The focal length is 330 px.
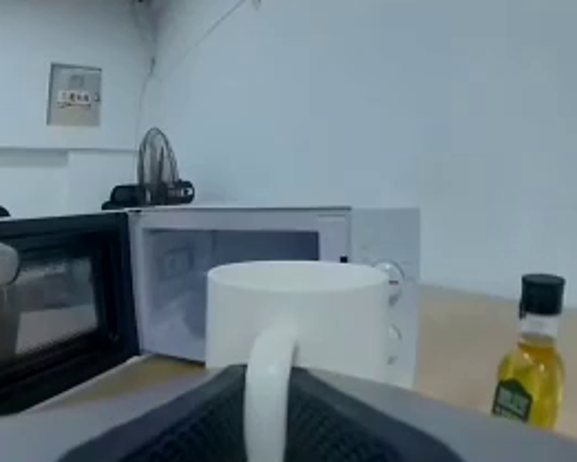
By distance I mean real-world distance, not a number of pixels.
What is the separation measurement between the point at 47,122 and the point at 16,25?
89.5 cm

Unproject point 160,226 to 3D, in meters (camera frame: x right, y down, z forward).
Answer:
(-0.191, -0.005, 0.477)

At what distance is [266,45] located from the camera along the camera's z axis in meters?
1.478

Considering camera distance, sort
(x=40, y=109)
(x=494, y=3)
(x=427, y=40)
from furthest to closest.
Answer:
(x=40, y=109)
(x=427, y=40)
(x=494, y=3)

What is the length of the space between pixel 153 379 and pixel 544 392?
469 mm

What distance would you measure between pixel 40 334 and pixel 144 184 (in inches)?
68.85

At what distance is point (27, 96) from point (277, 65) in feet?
7.278

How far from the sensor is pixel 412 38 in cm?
92.3

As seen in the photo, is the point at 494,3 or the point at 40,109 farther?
the point at 40,109

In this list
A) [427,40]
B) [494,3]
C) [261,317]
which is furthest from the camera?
[427,40]

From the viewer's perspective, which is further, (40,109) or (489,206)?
(40,109)

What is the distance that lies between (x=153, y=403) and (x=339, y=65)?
1.293 metres

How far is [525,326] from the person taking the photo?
23.0 cm

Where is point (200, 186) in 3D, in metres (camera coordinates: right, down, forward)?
(-0.573, -0.282, 2.098)

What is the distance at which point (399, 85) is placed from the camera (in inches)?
38.86

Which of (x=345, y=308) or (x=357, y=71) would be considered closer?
(x=345, y=308)

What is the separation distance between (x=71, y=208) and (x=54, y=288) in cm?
266.2

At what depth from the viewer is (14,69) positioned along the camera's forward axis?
2.029 metres

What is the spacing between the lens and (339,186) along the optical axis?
1.225 m

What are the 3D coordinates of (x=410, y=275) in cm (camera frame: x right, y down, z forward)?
(13.5, 5.1, 36.3)

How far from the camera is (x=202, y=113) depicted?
2021 millimetres

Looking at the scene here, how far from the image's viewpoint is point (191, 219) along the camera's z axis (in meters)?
0.459

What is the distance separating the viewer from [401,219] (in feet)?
1.188
